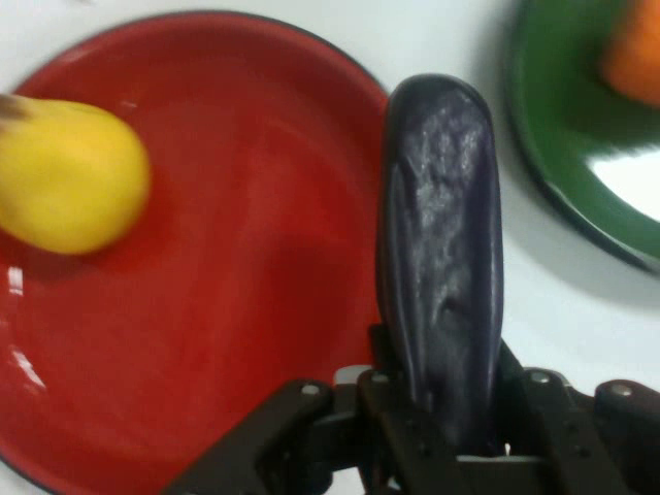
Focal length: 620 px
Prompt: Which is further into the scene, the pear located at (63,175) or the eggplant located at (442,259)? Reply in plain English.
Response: In this photo, of the pear located at (63,175) and the eggplant located at (442,259), the more distant one is the pear.

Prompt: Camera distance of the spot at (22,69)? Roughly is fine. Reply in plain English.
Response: From the viewpoint of this photo, the spot at (22,69) is 35 centimeters away.

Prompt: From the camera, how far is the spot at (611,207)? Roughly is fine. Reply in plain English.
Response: The estimated depth of the spot at (611,207) from the camera is 31 centimeters.

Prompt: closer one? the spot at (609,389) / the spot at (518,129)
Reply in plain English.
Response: The spot at (609,389) and the spot at (518,129) differ in depth, and the closer of them is the spot at (609,389).

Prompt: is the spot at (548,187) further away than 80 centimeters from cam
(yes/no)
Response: No

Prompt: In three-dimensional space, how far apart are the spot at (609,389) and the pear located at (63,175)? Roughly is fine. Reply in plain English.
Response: The spot at (609,389) and the pear located at (63,175) are 23 centimeters apart.

